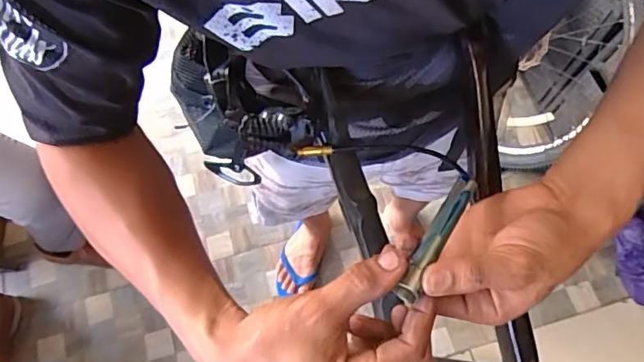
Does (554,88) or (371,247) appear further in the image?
(554,88)

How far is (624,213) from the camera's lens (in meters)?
0.355

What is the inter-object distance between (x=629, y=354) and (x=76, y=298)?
1.422 m

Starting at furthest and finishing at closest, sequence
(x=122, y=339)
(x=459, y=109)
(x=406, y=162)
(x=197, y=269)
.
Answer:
(x=122, y=339)
(x=406, y=162)
(x=459, y=109)
(x=197, y=269)

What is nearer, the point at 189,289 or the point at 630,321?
the point at 189,289

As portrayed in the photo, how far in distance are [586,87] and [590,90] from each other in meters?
0.017

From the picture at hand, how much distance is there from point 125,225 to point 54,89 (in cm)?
10.3

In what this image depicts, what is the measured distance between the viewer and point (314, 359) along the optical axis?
314 millimetres

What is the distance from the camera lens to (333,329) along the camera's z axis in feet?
1.049

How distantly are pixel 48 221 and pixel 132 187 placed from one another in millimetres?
739

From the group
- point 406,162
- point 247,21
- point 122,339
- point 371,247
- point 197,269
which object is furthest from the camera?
point 122,339

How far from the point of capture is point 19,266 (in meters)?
1.425

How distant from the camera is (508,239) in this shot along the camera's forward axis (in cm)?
33.9

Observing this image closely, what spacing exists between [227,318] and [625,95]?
32.2 centimetres

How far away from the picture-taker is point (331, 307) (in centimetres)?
32.1

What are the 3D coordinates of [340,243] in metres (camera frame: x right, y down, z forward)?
(0.048, 0.165, 1.407)

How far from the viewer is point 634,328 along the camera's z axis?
1.362 m

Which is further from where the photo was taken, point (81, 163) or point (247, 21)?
point (81, 163)

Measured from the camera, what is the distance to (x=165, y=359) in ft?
4.321

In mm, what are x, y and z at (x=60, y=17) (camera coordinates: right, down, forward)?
(-148, -92, 298)

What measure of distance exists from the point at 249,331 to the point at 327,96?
0.214m

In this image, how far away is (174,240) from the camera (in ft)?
1.274

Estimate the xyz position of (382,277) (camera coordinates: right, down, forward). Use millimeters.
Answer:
(37, 59, 324)
